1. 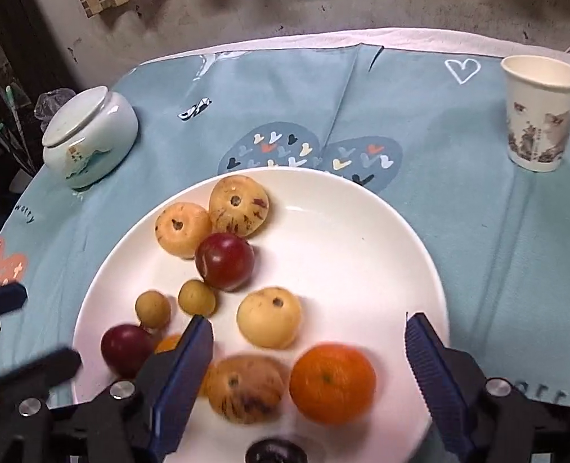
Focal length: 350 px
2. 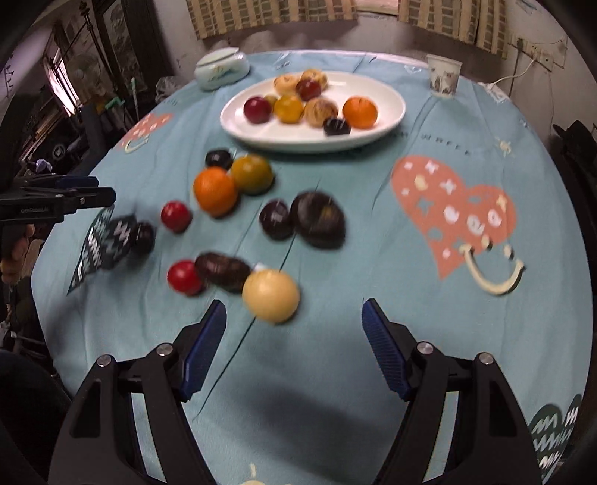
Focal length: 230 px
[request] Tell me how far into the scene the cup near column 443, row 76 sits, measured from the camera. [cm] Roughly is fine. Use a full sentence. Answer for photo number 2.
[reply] The estimated depth of the cup near column 443, row 76 from the camera is 26 cm.
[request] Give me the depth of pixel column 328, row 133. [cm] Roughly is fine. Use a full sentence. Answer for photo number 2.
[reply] The range from the camera to pixel column 328, row 133 is 23 cm.
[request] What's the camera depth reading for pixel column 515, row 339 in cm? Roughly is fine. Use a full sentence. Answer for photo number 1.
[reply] The range from the camera to pixel column 515, row 339 is 17 cm.
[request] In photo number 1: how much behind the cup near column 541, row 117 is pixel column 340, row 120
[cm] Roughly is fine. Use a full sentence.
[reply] Seen from the camera, pixel column 340, row 120 lies further off than the cup near column 541, row 117 by about 13 cm.
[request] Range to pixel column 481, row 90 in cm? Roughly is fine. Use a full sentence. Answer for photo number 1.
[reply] Pixel column 481, row 90 sits 29 cm from the camera.
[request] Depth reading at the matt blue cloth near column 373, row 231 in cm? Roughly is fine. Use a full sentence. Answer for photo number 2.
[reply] The camera sees the matt blue cloth near column 373, row 231 at a depth of 19 cm.
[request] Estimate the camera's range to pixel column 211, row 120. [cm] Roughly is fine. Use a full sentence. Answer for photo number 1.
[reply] The distance from the camera to pixel column 211, row 120 is 38 cm.
